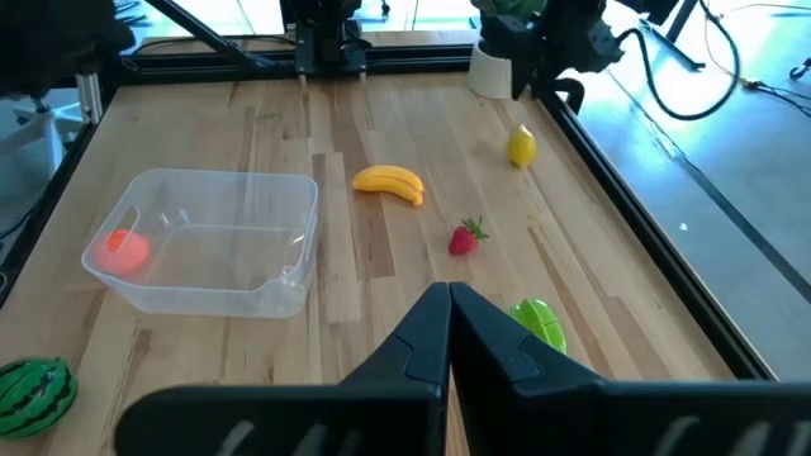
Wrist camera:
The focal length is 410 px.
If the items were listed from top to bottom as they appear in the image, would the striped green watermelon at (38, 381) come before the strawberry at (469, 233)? no
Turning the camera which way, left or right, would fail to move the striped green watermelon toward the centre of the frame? right
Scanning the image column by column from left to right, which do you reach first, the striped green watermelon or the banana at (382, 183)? the striped green watermelon
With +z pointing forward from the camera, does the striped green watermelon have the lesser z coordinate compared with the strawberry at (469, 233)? yes
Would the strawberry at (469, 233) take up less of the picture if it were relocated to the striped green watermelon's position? no
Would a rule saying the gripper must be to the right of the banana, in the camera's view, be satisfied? yes
